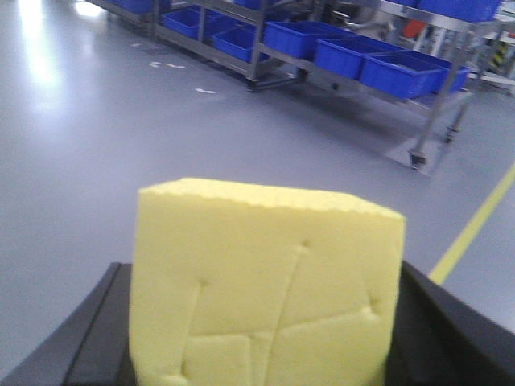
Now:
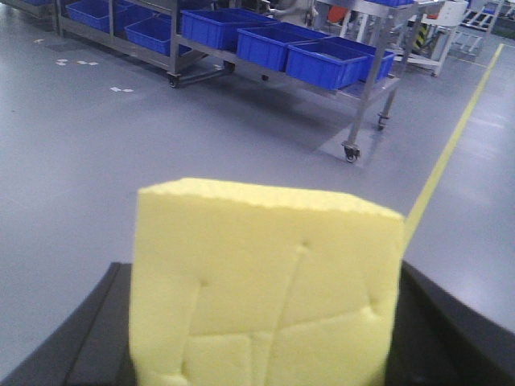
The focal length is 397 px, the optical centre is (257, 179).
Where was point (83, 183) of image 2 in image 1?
[170, 167]
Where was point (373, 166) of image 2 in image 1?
[440, 176]
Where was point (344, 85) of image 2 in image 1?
[416, 95]
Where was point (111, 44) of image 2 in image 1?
[198, 51]
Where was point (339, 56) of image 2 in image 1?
[414, 67]
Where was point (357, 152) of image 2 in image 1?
[423, 160]
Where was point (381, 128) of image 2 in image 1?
[448, 140]
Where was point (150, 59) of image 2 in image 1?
[231, 65]
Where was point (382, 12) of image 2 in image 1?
[462, 27]
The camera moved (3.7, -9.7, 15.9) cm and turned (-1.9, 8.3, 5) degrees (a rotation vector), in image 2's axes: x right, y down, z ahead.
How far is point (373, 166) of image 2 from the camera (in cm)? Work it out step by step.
Same point in image 1: (440, 176)
Lens distortion: small
Without the rotation = (440, 176) rotated by (1.9, -8.3, -5) degrees = (373, 151)
Disparity in y = 151 - 166 = -15 px
Pixels from centre = 151 - 179 = -28 px
Depth = (focal length × move down - pixels from centre × move ahead) / disparity = (397 × (-9.7) - (-28) × 15.9) / (-15) = (-3850.9 - (-445.2)) / (-15) = -3405.7 / (-15) = 227.0 cm
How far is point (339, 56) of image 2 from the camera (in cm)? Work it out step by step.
Same point in image 1: (414, 67)
Lens distortion: small
Without the rotation = (414, 67) rotated by (1.9, -8.3, -5) degrees = (342, 47)
Disparity in y = 47 - 56 = -9 px, too small to triangulate
Estimated depth ≈ 255.5 cm
